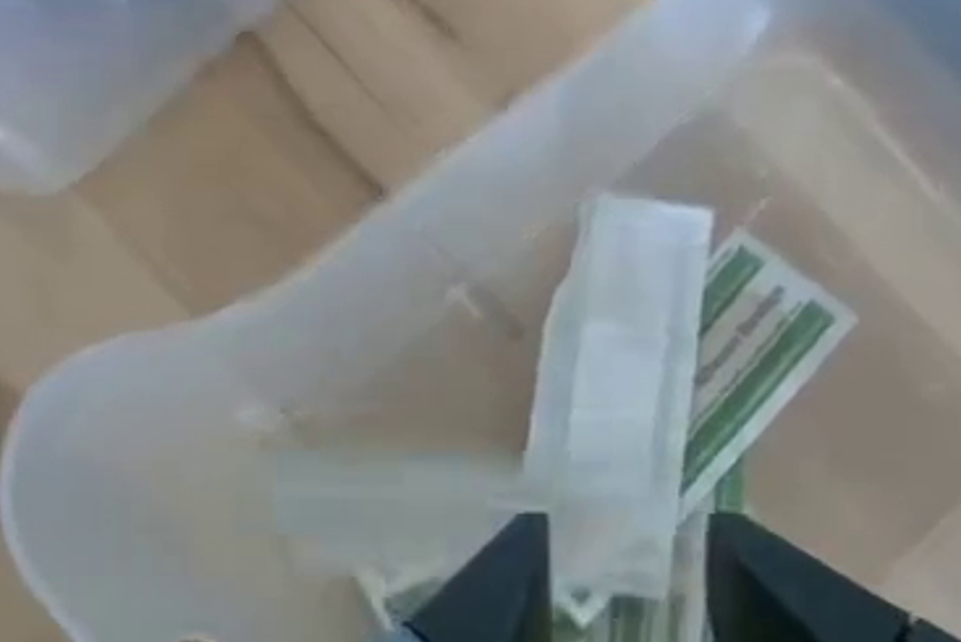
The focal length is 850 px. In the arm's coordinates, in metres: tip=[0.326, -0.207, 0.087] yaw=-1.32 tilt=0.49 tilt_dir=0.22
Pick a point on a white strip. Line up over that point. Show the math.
White strip: at (619, 378)
Where the gripper would land: (611, 545)
Gap right in the image ~ 0.002 m
Gap up in the image ~ 0.037 m
Image right, in the arm's axes = (cos(yaw), sin(yaw)) = (cos(-1.32), sin(-1.32)) = (0.248, -0.969)
Image up, in the arm's axes = (-sin(yaw), cos(yaw)) = (0.969, 0.248)
Move = gap right * image right + gap up * image up = 0.002 * (0.248, -0.969) + 0.037 * (0.969, 0.248) = (0.036, 0.007) m
Goal = tip + move = (0.326, -0.207) + (0.036, 0.007) = (0.362, -0.200) m
Distance to move = sqrt(0.036**2 + 0.007**2) = 0.037 m
Already lined up (within 0.02 m)? 0.037 >= 0.02, so no
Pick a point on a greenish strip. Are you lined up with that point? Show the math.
Greenish strip: at (742, 355)
Where the gripper would land: (611, 545)
Gap right in the image ~ 0.029 m
Gap up in the image ~ 0.042 m
Image right, in the arm's axes = (cos(yaw), sin(yaw)) = (cos(-1.32), sin(-1.32)) = (0.248, -0.969)
Image up, in the arm's axes = (-sin(yaw), cos(yaw)) = (0.969, 0.248)
Move = gap right * image right + gap up * image up = 0.029 * (0.248, -0.969) + 0.042 * (0.969, 0.248) = (0.048, -0.018) m
Goal = tip + move = (0.326, -0.207) + (0.048, -0.018) = (0.374, -0.225) m
Distance to move = sqrt(0.048**2 + (-0.018)**2) = 0.051 m
Lined up (within 0.02 m)? 0.051 >= 0.02, so no
